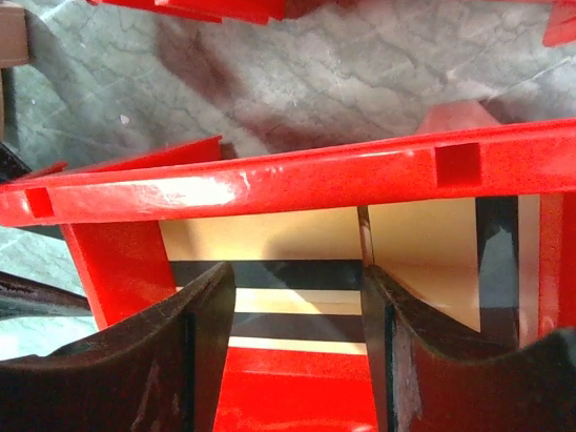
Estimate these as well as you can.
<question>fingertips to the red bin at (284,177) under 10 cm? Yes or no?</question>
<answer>yes</answer>
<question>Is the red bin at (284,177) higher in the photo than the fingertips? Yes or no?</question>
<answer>yes</answer>
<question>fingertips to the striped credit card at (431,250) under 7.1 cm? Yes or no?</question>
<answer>yes</answer>
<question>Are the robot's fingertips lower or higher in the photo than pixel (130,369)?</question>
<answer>higher</answer>
